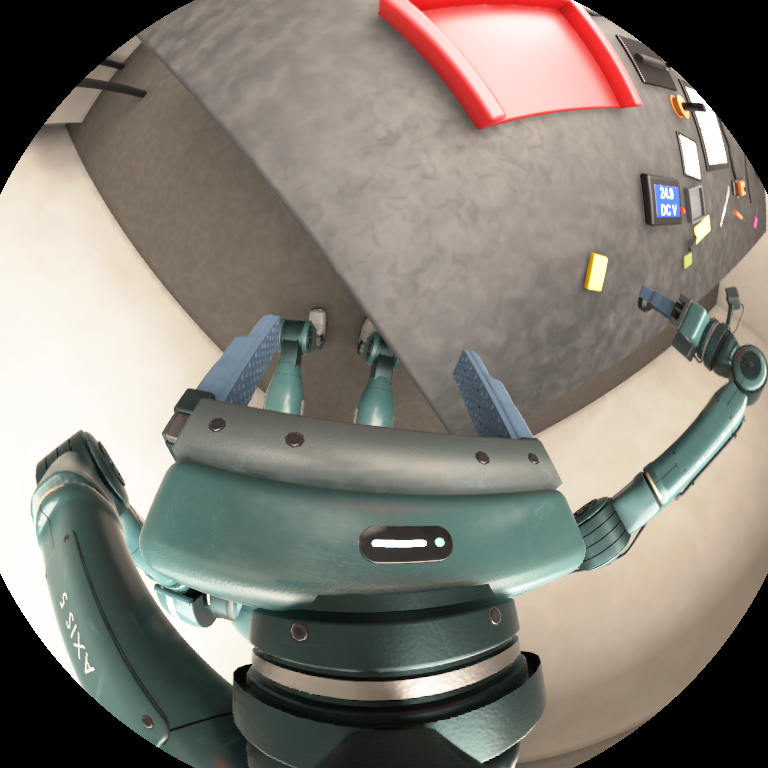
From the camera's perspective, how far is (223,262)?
3.131 feet

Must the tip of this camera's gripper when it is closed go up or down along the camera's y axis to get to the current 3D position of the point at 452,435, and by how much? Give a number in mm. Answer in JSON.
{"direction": "down", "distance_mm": 38}

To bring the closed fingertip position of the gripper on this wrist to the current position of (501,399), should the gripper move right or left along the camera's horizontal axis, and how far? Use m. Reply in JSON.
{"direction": "right", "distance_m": 0.065}

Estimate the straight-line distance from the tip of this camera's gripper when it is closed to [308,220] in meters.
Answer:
0.290

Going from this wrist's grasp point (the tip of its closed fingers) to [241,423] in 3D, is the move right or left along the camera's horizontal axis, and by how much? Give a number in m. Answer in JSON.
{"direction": "left", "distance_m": 0.029}

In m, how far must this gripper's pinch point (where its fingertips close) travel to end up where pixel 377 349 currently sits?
0.602

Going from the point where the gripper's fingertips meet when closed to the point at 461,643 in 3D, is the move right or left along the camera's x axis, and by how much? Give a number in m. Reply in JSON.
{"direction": "right", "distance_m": 0.018}

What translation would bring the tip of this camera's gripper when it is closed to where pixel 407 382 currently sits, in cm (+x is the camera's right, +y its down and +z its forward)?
(13.9, 1.4, 129.5)

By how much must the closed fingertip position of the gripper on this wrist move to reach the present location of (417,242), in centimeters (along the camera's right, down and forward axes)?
(5.7, -19.0, 19.5)

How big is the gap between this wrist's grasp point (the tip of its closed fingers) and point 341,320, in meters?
1.100

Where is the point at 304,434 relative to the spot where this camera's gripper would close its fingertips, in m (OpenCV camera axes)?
(-0.012, 0.035, -0.091)

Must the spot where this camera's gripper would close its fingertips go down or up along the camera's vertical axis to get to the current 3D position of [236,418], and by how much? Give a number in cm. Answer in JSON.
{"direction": "down", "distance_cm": 3.1}

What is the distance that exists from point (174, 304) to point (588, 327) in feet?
5.554

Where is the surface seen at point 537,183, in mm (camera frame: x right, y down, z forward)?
(247, -322, 273)

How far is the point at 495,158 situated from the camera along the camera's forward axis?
256mm

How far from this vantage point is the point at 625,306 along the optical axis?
401 millimetres

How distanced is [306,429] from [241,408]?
0.062 ft

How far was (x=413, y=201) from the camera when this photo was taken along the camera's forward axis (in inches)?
12.04

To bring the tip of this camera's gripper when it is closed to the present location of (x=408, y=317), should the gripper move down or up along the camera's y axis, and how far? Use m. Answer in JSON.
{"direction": "up", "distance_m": 0.089}

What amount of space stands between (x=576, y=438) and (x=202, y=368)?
8.270ft
